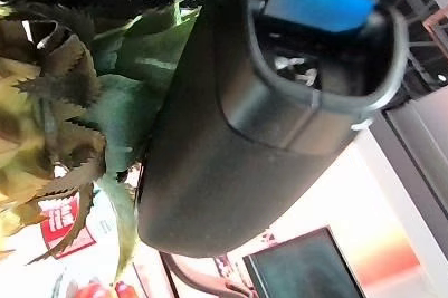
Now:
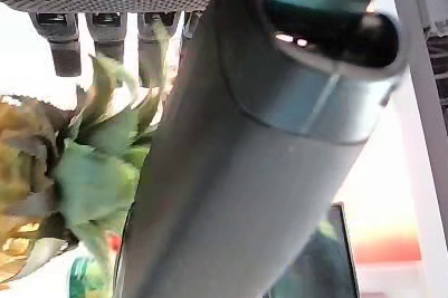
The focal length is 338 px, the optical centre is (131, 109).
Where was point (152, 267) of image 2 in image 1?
moved
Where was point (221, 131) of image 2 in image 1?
on the gripper
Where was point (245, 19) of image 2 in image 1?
on the gripper
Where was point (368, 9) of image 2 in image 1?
on the gripper
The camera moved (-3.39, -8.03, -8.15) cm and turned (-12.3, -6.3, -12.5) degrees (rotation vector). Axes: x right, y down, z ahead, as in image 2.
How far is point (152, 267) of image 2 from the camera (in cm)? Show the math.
Same point in image 1: it moved, so can't triangulate
Estimated depth ≈ 7.4 cm
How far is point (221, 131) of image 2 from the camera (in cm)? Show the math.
Same point in image 1: it moves with the camera, so can't triangulate
Estimated depth ≈ 5.6 cm
